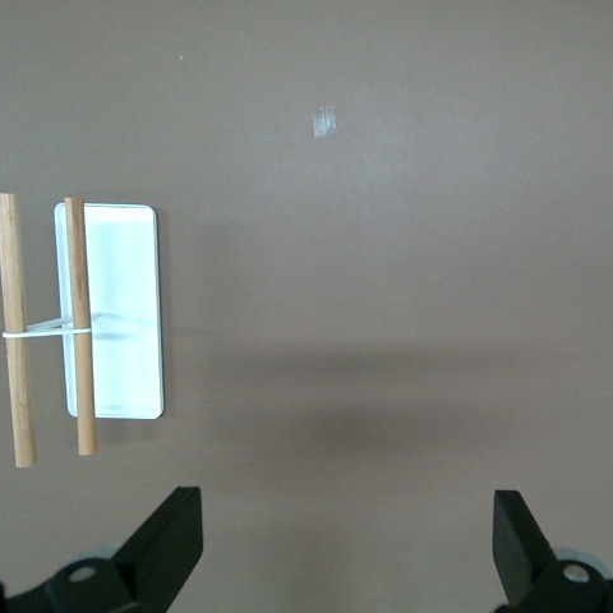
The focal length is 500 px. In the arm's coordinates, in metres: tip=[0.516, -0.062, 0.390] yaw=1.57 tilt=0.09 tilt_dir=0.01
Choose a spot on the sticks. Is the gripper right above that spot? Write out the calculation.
Sticks: at (14, 281)
Where the gripper would land: (371, 304)
Offset right in the image ~ -0.301 m
Offset up in the image ~ 0.047 m
Image right, in the arm's axes = (cos(yaw), sin(yaw)) = (cos(1.57), sin(1.57)) = (0.001, 1.000)
Image up, in the arm's axes = (-sin(yaw), cos(yaw)) = (-1.000, 0.001)
Move = offset right * image right + offset up * image up = -0.301 * (0.001, 1.000) + 0.047 * (-1.000, 0.001) = (-0.047, -0.301) m
New position = tip + move = (0.516, -0.062) + (-0.047, -0.301) = (0.469, -0.363) m
Length of the move = sqrt((-0.047)**2 + (-0.301)**2) = 0.305 m
Lined up (within 0.02 m)? 0.305 >= 0.02, so no
